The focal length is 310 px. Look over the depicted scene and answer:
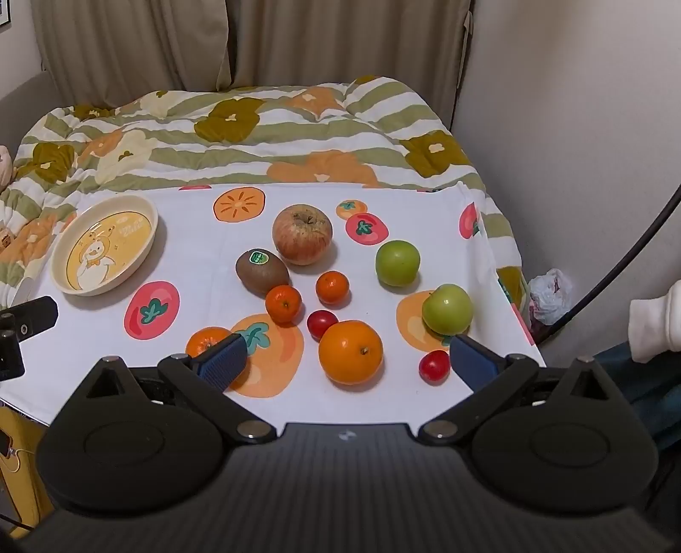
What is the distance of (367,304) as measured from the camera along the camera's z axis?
0.360 m

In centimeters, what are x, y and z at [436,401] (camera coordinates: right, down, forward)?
(9.1, 14.0, 28.8)

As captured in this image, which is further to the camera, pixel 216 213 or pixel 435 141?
pixel 435 141

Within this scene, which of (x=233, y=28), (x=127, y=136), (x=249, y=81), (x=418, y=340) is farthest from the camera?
(x=249, y=81)

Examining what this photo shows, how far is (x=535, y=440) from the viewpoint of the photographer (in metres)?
0.046

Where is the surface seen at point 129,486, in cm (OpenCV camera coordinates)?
(-3.6, 3.8, 3.3)

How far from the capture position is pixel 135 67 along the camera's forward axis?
1.045 meters

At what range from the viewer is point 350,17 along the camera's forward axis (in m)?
1.050

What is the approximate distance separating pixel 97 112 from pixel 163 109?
48.0 cm

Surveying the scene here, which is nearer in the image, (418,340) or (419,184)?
(418,340)

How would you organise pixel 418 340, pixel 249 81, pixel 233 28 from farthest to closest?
pixel 249 81
pixel 233 28
pixel 418 340

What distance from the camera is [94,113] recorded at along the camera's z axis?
1.069m

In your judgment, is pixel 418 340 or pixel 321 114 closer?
pixel 418 340

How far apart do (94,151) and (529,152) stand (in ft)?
4.987

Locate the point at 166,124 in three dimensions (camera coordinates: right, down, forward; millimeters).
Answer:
(-665, -509, 968)

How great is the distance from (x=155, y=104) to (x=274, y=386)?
4.511 ft

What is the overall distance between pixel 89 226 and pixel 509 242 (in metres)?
0.835

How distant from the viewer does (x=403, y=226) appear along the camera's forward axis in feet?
1.473

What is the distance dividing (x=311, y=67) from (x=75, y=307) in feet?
4.349

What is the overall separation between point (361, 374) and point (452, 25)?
4.680ft

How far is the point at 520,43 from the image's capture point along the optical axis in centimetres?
75.3

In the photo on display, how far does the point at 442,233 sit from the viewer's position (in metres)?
0.445

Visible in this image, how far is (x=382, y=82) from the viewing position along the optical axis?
3.477 ft
